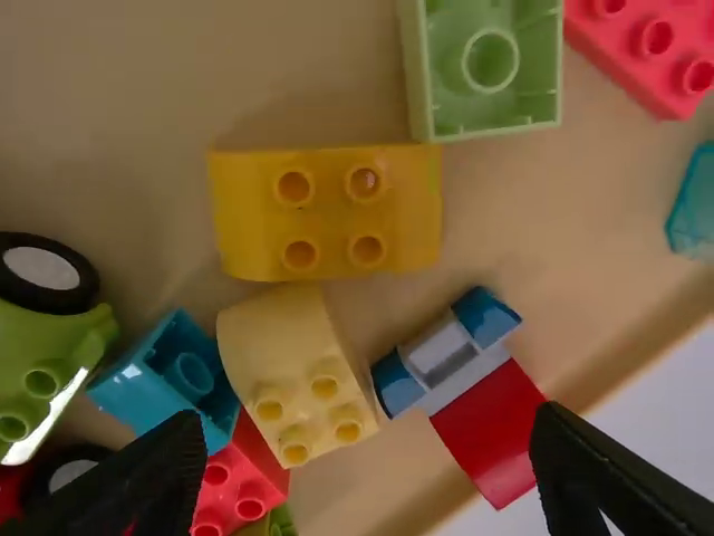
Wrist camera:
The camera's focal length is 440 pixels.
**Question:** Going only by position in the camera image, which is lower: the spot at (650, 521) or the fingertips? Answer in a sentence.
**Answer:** The spot at (650, 521) is lower in the camera image.

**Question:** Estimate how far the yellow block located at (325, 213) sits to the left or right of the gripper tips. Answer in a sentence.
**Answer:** Laterally, the yellow block located at (325, 213) lies away from the gripper tips by 0.4 in to the left.

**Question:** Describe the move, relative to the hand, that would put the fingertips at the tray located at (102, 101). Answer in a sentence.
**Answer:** In the tool frame, the tray located at (102, 101) is offset from the fingertips by 2.8 in to the left, 2.5 in up and 2.1 in forward.

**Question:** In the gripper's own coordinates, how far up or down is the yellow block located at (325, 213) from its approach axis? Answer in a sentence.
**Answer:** Relative to where the jaws point in the wrist view, the yellow block located at (325, 213) is 1.5 in up.

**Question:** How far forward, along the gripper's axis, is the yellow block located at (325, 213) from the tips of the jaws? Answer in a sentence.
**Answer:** Along where the gripper points, the separation between its tips and the yellow block located at (325, 213) is 1.3 in.

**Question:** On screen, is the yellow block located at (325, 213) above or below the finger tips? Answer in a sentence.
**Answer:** In the photo, the yellow block located at (325, 213) is above the finger tips.

